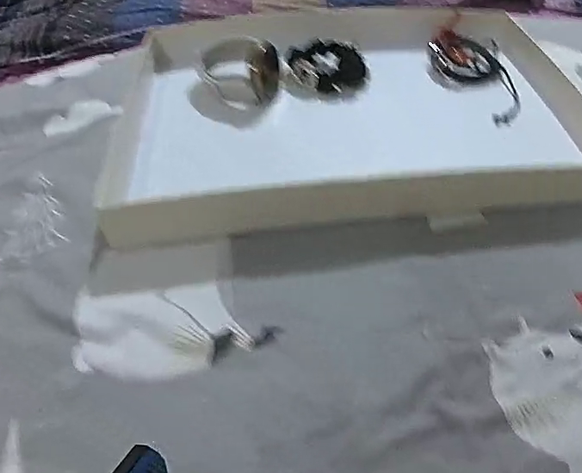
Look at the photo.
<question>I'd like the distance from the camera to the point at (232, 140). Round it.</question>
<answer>~36 cm</answer>
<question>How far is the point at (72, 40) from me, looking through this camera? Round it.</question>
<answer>~110 cm</answer>
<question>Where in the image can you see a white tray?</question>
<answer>(347, 200)</answer>
